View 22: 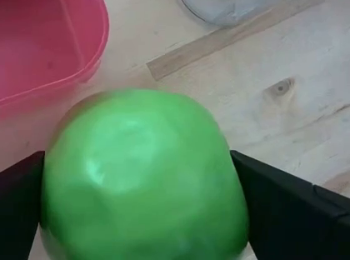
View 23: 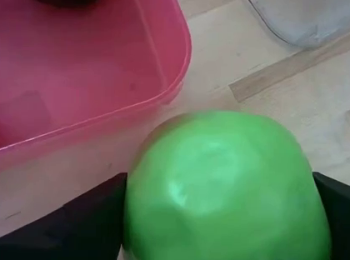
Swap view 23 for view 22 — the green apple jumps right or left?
Left.
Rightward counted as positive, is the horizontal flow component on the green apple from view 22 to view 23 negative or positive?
Positive.
